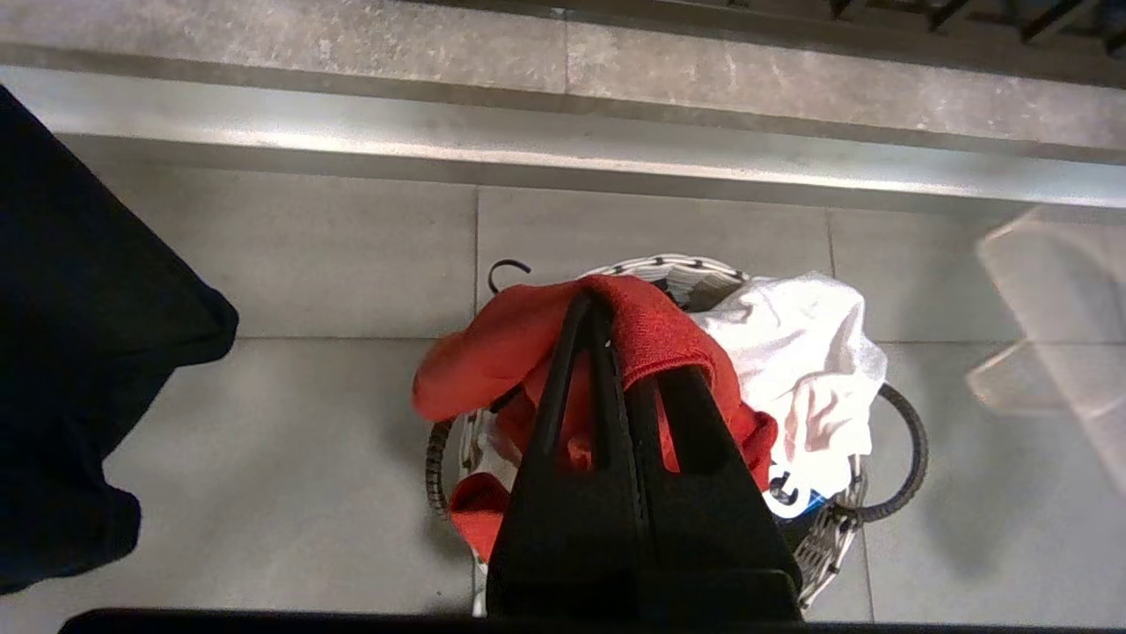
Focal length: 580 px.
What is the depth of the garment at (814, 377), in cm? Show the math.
Real span ≈ 18.1 cm
Edges: (760, 278), (857, 454)
Span in pixels = √((857 - 760)² + (454 - 278)²) = 201 px
Depth = focal length × real span / span in pixels = 580 × 18.1 / 201 = 52.2 cm
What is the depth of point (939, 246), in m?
1.051
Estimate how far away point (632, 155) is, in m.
0.836
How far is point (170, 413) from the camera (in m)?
0.764
